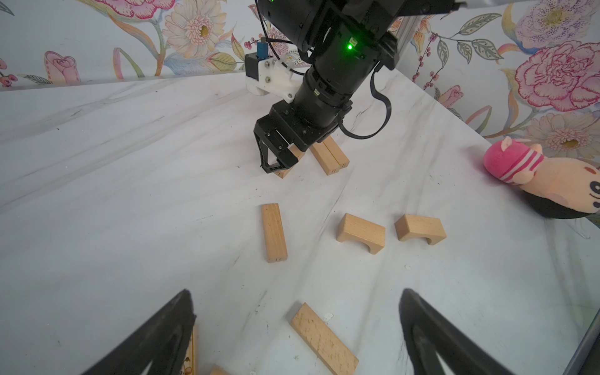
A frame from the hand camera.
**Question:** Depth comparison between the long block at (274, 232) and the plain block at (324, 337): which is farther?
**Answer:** the long block

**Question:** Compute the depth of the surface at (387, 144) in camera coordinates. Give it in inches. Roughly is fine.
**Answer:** approx. 18 inches

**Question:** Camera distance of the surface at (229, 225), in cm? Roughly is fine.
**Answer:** approx. 29 centimeters

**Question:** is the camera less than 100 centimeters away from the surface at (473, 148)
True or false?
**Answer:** true

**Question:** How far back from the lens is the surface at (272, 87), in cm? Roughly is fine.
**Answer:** approx. 29 centimeters

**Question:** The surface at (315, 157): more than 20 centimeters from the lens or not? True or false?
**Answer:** true

